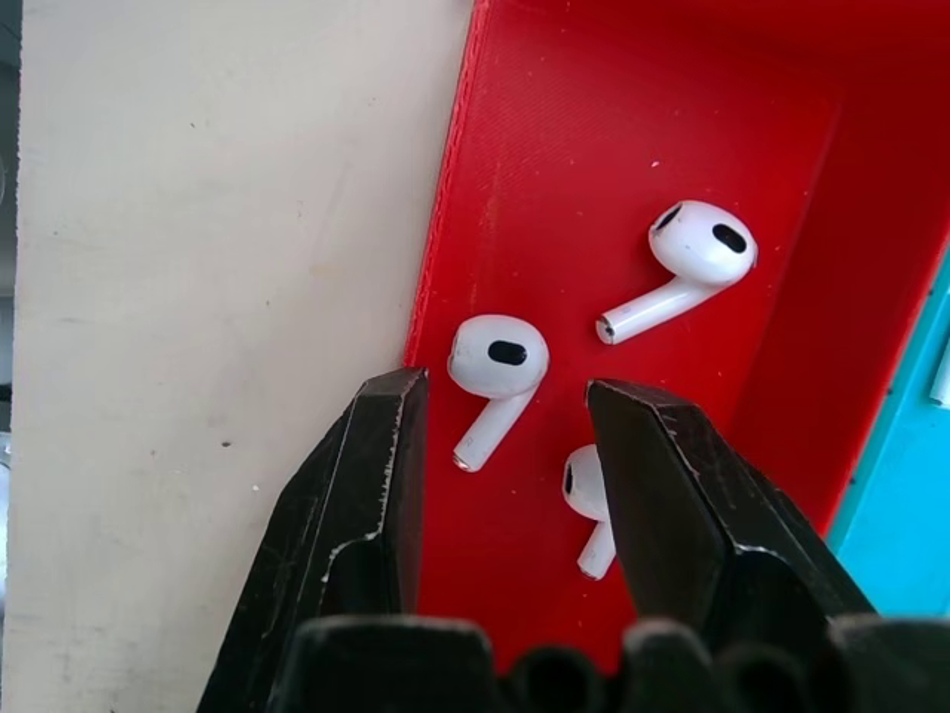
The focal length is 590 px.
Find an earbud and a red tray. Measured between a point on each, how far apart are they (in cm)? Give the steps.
Earbud: at (499, 355), depth: about 10.1 cm
Red tray: at (793, 115), depth: about 10.8 cm
Difference in the image plane: about 7.1 cm
Depth difference = 10.8 - 10.1 = 0.7 cm
Total distance = sqrt(difference in the image plane^2 + depth difference^2) = sqrt(7.1^2 + 0.7^2) = 7.1 cm
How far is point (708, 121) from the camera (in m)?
0.107
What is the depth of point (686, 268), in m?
0.106
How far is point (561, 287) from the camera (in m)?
0.112
